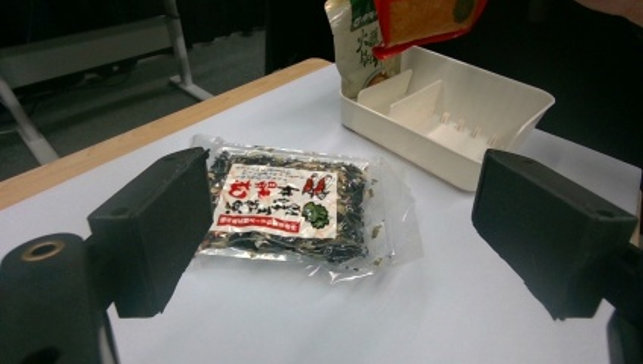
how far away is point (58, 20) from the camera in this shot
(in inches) 60.7 inches
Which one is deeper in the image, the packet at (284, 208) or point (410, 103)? point (410, 103)
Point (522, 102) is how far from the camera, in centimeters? 41.1 centimeters
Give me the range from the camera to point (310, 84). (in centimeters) 57.4 centimeters
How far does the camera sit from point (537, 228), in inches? 3.0 inches
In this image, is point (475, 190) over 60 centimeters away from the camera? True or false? false
